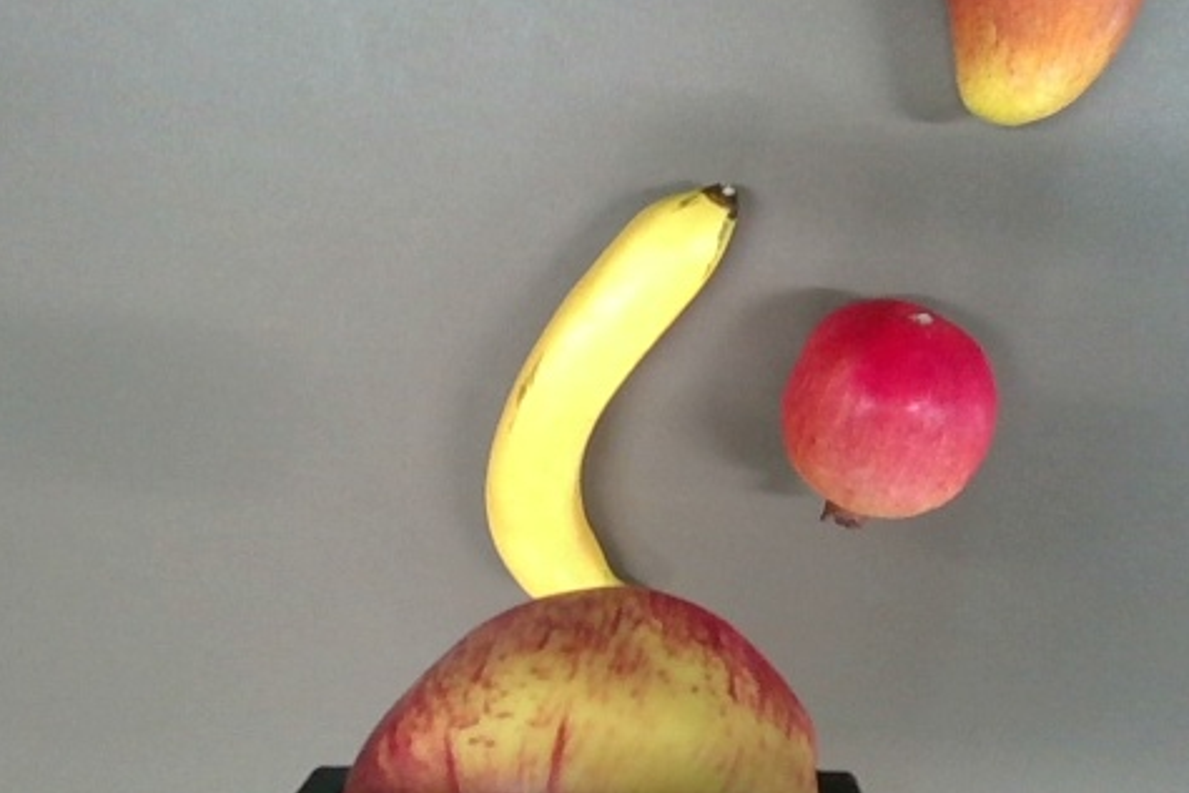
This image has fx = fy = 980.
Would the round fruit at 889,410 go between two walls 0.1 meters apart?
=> Yes.
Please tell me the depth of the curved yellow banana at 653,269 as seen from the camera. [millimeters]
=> 348 millimeters.
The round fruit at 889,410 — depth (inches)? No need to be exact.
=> 13 inches.
